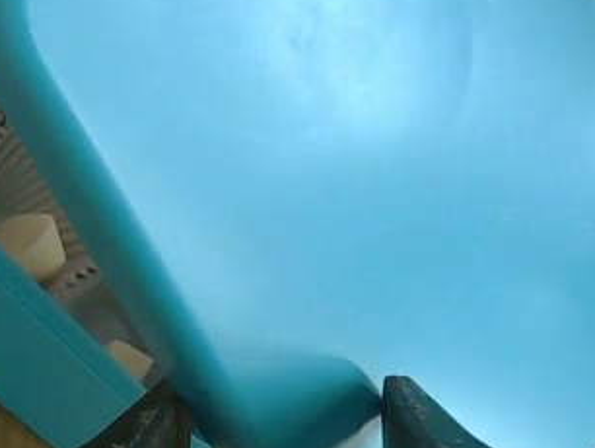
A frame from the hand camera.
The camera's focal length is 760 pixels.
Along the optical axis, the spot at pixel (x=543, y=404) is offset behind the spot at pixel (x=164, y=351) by 5.7 centimeters.
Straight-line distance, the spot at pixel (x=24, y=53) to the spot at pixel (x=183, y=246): 3.7 centimeters.
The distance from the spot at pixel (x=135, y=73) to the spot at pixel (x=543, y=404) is 12.6 centimeters.
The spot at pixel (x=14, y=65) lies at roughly 10.8 centimeters from the camera.
